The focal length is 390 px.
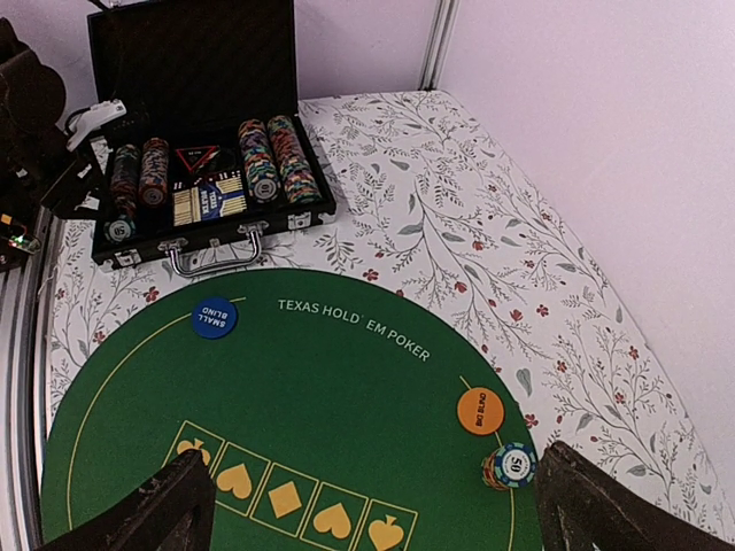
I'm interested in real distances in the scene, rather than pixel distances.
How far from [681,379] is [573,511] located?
18.71 inches

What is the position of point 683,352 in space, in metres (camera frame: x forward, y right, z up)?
(0.376, 0.398, -0.101)

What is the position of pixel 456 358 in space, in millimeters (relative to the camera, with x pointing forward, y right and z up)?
(389, 90, -88)

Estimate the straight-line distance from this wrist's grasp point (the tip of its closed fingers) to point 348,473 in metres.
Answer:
0.248

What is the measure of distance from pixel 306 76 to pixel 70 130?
47.1 cm

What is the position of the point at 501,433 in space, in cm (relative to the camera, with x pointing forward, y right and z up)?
(34.5, 12.8, -15.6)

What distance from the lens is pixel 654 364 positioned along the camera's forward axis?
412mm

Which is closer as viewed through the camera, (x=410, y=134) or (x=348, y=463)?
(x=348, y=463)

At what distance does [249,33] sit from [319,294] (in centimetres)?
37.5

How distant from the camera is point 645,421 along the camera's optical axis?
364mm

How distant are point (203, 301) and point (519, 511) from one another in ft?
1.241

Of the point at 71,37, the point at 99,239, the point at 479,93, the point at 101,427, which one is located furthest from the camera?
the point at 479,93

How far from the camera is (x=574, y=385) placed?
1.265 ft

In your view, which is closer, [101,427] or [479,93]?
[101,427]

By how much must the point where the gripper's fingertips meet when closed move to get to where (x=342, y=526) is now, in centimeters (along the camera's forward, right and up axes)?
(18.7, -2.4, -16.0)

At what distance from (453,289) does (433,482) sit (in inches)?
8.47

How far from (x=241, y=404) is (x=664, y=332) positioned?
507mm

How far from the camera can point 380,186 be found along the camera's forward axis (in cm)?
52.8

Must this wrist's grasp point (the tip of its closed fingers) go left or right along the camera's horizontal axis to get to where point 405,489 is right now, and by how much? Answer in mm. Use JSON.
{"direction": "right", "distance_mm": 31}

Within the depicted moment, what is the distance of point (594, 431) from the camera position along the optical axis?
13.94 inches

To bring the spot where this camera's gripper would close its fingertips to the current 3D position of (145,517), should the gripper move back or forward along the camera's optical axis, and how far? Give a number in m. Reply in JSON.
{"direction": "back", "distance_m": 0.032}

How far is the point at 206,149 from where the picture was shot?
501 mm

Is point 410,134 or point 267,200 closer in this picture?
point 267,200

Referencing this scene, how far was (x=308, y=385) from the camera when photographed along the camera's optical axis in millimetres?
353

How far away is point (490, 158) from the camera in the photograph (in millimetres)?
610

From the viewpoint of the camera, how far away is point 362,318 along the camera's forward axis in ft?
1.322

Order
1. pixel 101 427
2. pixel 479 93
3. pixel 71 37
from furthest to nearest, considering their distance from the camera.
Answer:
pixel 479 93 → pixel 71 37 → pixel 101 427
